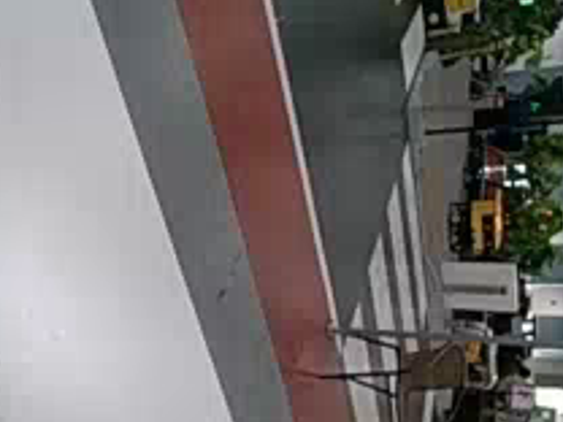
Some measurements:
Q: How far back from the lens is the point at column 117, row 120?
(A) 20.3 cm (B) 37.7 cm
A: B
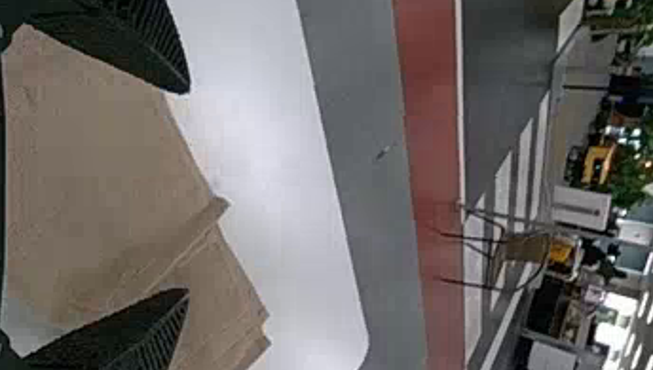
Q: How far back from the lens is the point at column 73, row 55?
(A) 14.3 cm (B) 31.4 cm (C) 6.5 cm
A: B
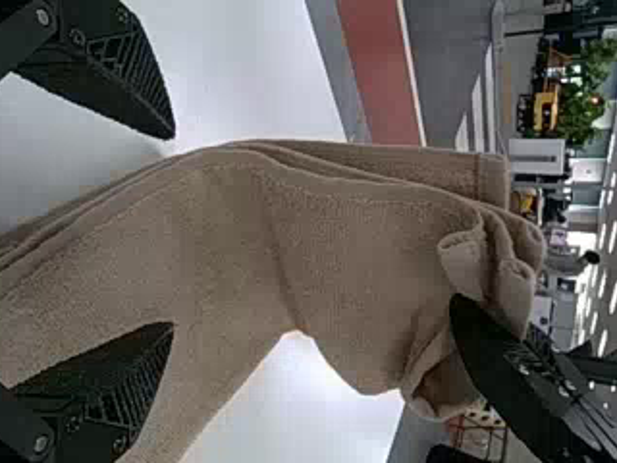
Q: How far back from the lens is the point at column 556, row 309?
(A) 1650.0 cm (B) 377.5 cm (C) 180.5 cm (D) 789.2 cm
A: D
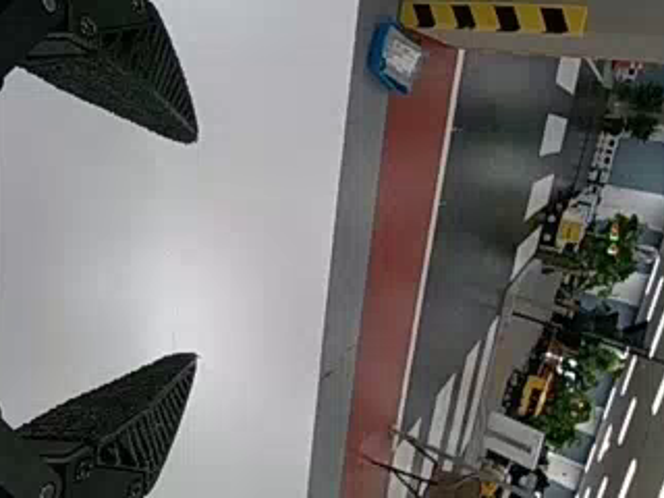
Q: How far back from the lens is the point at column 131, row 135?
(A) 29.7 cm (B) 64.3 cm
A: A
